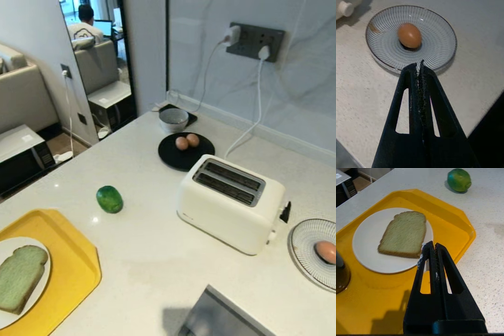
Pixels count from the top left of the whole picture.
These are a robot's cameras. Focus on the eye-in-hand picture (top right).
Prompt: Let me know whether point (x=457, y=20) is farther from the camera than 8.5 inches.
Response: yep

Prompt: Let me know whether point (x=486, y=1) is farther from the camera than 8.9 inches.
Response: yep

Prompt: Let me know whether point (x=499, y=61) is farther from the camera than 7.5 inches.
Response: yep

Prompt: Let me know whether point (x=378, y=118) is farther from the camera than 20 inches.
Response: nope

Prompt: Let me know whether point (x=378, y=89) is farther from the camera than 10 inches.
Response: yep

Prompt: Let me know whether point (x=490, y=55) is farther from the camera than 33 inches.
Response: nope

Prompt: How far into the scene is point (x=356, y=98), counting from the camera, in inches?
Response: about 14 inches

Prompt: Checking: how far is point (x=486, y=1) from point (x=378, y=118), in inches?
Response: about 16 inches

